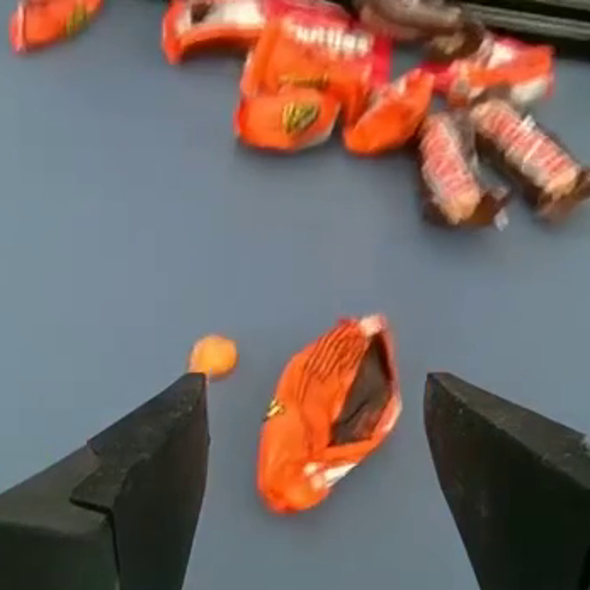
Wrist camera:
[request] If the image is covered over from the top downward, is the brown candy at (563, 184) hidden before the orange-red candy wrapper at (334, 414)?
A) no
B) yes
[reply] B)
[request] Were the orange-red candy wrapper swapped with the brown candy at (563, 184), would the orange-red candy wrapper move toward the left side of the frame?
A) no
B) yes
[reply] A)
[request] If a grayscale depth render shows close things white and distant things black, which would be blacker, the orange-red candy wrapper or the brown candy at (563, 184)?
A) the brown candy
B) the orange-red candy wrapper
[reply] A)
[request] If the brown candy at (563, 184) were pushed straight away from the orange-red candy wrapper, which way would it move from the camera's view, right or left?
A) left
B) right
[reply] B)
